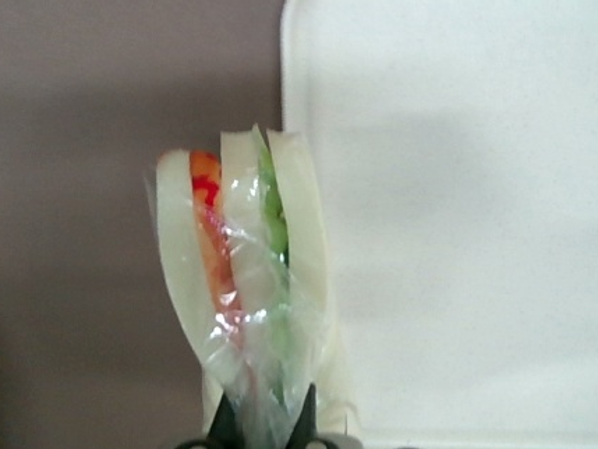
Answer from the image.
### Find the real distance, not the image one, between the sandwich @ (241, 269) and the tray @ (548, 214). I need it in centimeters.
The distance of the sandwich @ (241, 269) from the tray @ (548, 214) is about 17.1 cm.

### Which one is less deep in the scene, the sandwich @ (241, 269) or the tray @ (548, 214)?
Comparing how far the sandwich @ (241, 269) and the tray @ (548, 214) are from the camera, the nearer is the sandwich.

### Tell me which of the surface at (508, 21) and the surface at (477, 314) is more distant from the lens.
Comparing the surface at (477, 314) and the surface at (508, 21), the more distant object is the surface at (477, 314).

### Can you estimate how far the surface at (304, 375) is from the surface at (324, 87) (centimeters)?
The straight-line distance between the surface at (324, 87) and the surface at (304, 375) is 14.4 cm.

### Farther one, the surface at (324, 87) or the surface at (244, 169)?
Of the surface at (324, 87) and the surface at (244, 169), the more distant from the viewpoint is the surface at (324, 87).

